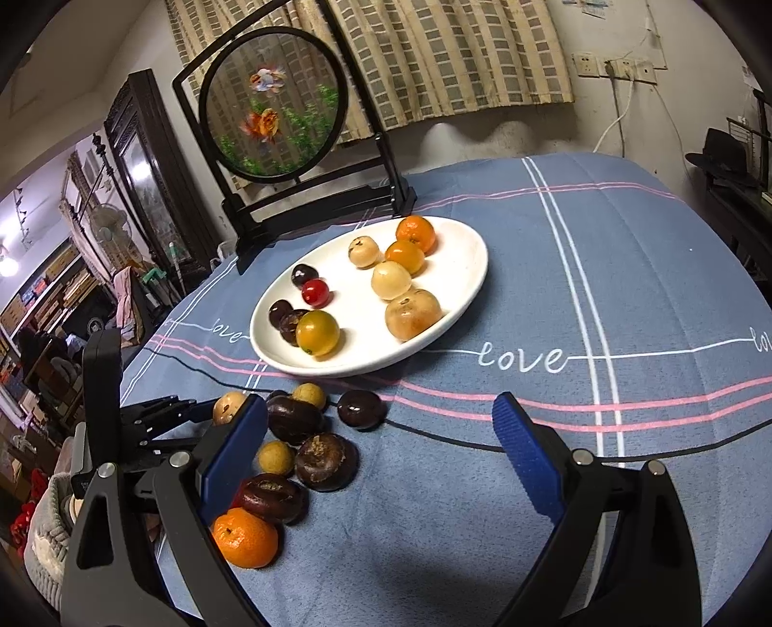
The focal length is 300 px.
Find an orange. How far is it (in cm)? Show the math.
Location: (416, 229)
Endpoints: (399, 223), (435, 240)
Span in pixels = √((435 - 399)² + (240 - 223)²) = 40 px
True span ≈ 4.5 cm
Distance from the camera = focal length × true span / span in pixels = 300 × 4.5 / 40 = 33.8 cm
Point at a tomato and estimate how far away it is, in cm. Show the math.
Location: (314, 290)
Endpoints: (305, 282), (326, 303)
Span in pixels = √((326 - 305)² + (303 - 282)²) = 30 px
True span ≈ 3.3 cm
Distance from the camera = focal length × true span / span in pixels = 300 × 3.3 / 30 = 33.0 cm
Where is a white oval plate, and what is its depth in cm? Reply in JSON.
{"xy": [454, 270], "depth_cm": 29.1}
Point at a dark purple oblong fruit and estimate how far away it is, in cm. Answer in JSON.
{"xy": [325, 460], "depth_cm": 16.8}
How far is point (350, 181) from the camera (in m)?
1.13
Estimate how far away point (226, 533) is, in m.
0.12
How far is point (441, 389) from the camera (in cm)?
20.2
